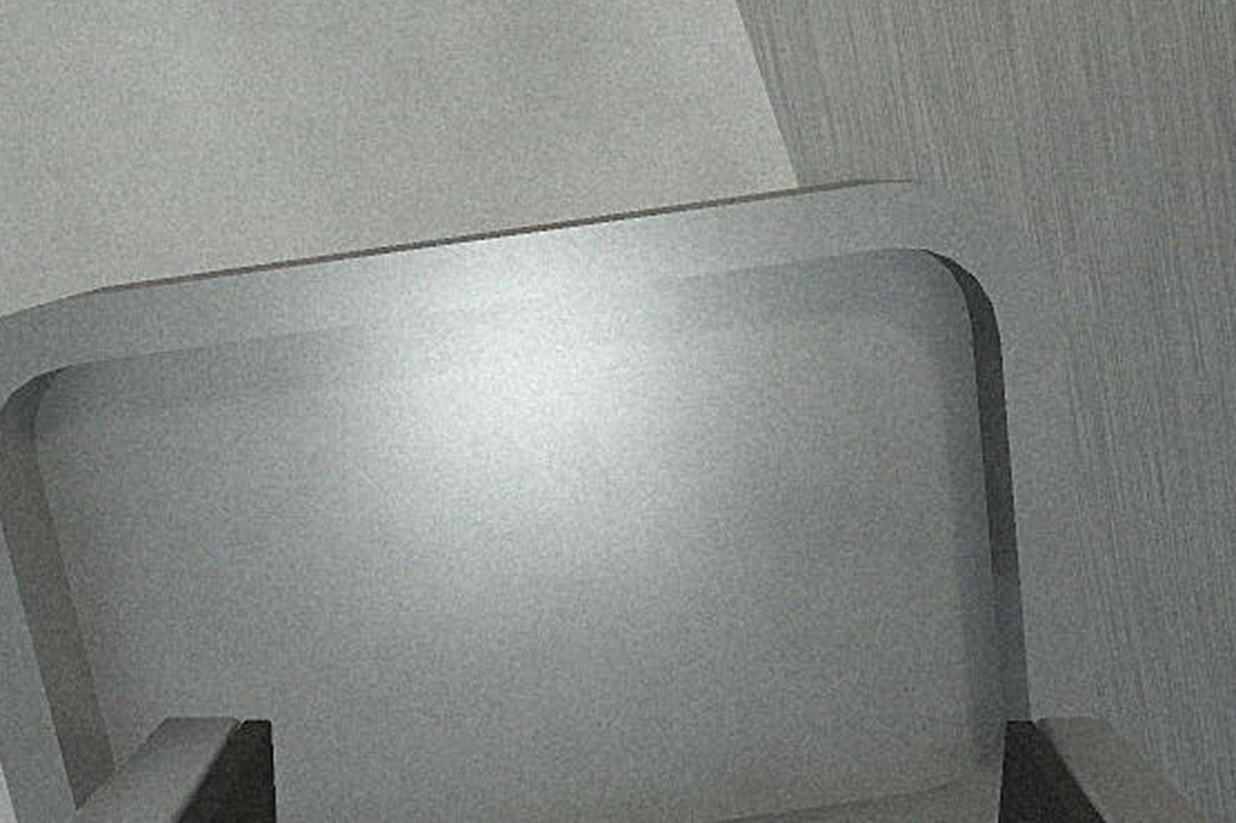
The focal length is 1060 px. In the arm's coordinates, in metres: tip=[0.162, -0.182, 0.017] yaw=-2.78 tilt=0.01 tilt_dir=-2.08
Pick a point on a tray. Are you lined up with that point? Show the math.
Tray: at (545, 554)
Where the gripper would land: (629, 574)
Offset right in the picture ≈ -0.012 m
Offset up in the picture ≈ 0.002 m
Picture right, in the arm's axes = (cos(yaw), sin(yaw)) = (cos(-2.78), sin(-2.78)) = (-0.935, -0.354)
Picture up, in the arm's axes = (-sin(yaw), cos(yaw)) = (0.354, -0.935)
Move = offset right × picture right + offset up × picture up = -0.012 × (-0.935, -0.354) + 0.002 × (0.354, -0.935) = (0.012, 0.002) m
Target = tip + move = (0.162, -0.182) + (0.012, 0.002) = (0.174, -0.180) m
Distance to move = √(0.012² + 0.002²) = 0.012 m
Lined up (within 0.02 m)? 0.012 < 0.02, so yes
